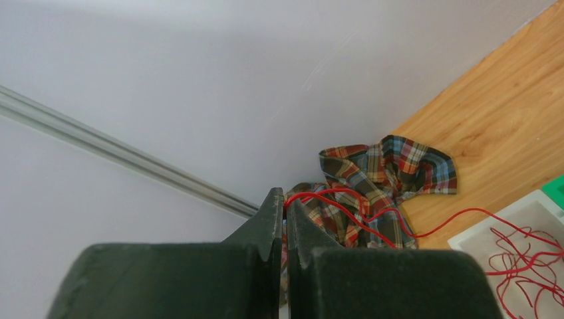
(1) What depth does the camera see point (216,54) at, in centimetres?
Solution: 47.8 cm
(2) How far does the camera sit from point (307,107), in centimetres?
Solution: 57.0 cm
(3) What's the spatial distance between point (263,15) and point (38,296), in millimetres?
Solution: 492 mm
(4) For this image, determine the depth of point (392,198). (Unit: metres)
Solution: 0.539 m
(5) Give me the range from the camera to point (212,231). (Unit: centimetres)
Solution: 62.1 cm
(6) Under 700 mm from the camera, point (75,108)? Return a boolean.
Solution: true
